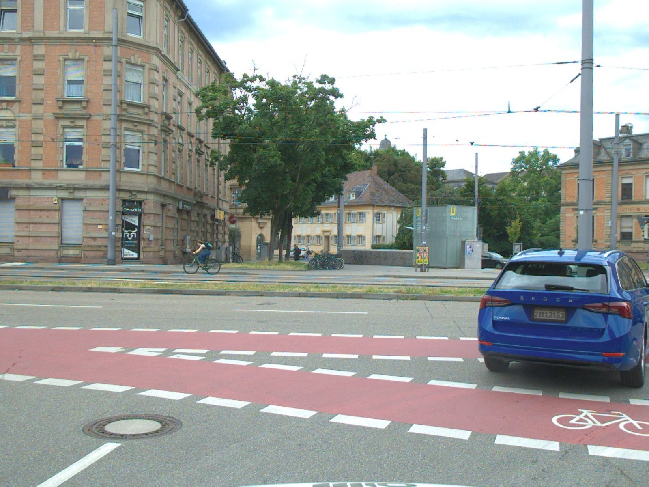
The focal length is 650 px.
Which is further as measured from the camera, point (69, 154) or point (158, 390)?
point (69, 154)

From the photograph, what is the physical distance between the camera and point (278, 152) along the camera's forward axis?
35468 millimetres

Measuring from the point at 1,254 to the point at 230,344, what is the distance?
30.4 meters

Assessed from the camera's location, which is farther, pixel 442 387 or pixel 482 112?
pixel 482 112

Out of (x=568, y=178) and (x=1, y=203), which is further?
(x=568, y=178)

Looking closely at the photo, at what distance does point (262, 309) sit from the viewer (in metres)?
14.2

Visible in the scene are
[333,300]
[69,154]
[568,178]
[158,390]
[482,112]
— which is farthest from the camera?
[568,178]

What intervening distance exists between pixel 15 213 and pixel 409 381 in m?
33.7

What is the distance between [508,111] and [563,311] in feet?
51.6

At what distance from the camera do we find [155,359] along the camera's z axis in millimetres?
8455

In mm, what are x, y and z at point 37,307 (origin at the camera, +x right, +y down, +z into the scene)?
(-6393, 1362, 14660)

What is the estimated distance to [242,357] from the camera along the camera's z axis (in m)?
8.69

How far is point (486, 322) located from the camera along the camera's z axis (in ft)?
23.2

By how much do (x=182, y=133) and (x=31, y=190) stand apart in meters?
11.0

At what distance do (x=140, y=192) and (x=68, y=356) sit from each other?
28.8 metres

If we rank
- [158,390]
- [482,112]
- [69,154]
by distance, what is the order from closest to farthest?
[158,390]
[482,112]
[69,154]

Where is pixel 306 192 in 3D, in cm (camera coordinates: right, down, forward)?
(-109, -299, 4045)

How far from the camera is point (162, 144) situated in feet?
126

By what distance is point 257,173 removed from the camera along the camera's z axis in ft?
119

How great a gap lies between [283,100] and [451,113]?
15.0m

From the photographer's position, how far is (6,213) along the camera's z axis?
35680 mm

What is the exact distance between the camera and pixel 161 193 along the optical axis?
38.2 metres

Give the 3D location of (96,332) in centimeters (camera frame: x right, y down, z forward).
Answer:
(-375, 139, 1083)
